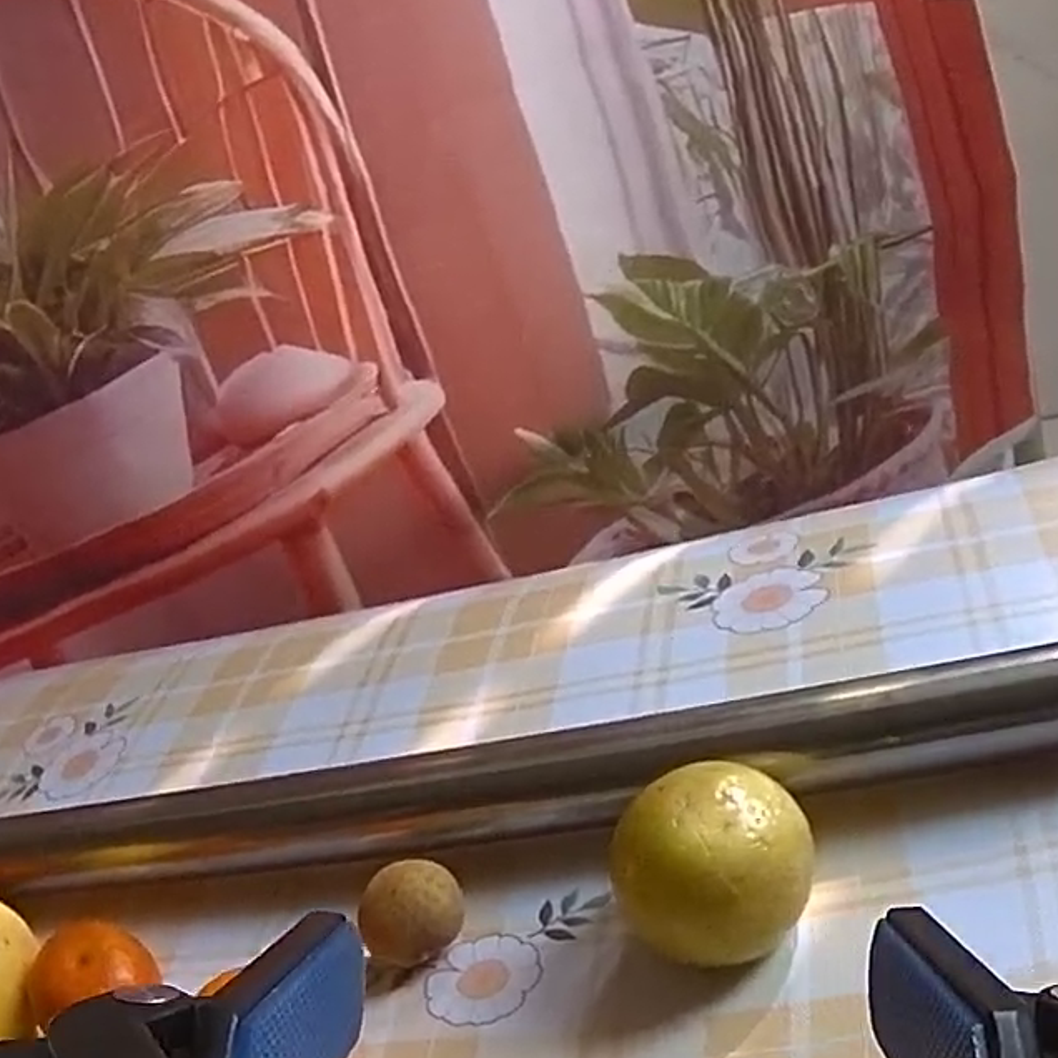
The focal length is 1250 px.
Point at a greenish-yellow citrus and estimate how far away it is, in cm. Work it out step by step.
Position in the image: (712, 865)
Opposite edges: (707, 760), (717, 968)
Apparent size = √((717 - 707)² + (968 - 760)²) = 208 px
True size ≈ 4.7 cm
Depth = focal length · true size / apparent size = 1250 · 4.7 / 208 = 28.2 cm
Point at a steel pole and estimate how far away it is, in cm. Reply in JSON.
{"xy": [842, 721], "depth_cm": 30.6}
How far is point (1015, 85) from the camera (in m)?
1.168
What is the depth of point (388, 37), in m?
0.659
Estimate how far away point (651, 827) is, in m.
0.276
